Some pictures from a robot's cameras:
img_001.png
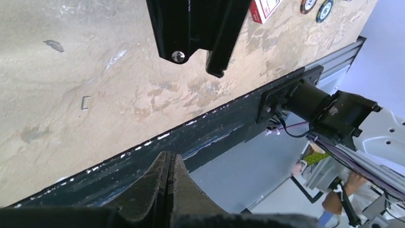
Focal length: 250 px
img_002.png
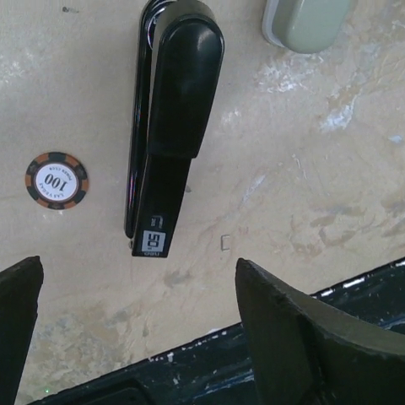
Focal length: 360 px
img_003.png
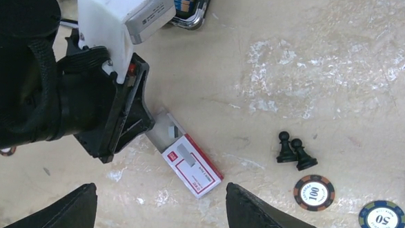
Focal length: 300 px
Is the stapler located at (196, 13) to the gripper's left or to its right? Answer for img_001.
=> I'd say right.
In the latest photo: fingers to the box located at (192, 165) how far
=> The fingertips are 200 millimeters from the box located at (192, 165).
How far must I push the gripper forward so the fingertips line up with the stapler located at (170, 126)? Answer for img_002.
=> Looks like 55 millimeters.
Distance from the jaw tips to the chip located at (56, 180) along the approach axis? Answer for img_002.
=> That'd be 87 millimeters.
